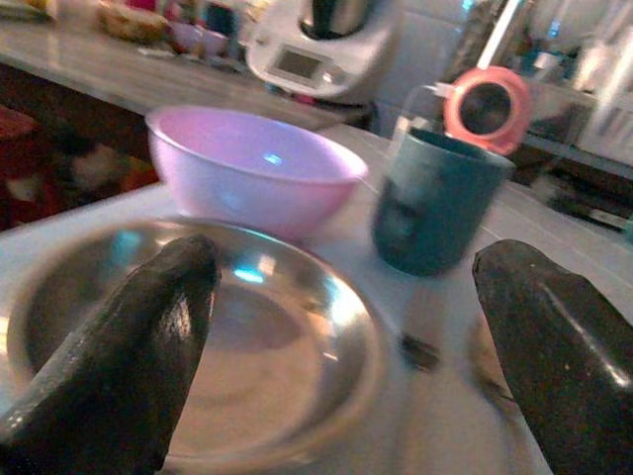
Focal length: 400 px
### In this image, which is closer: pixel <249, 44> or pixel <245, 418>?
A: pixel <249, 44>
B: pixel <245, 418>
B

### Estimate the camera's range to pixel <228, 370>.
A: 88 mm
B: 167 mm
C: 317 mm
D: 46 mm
B

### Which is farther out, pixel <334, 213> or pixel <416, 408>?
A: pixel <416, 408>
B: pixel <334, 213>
B

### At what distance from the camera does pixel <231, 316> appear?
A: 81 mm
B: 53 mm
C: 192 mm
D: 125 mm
C

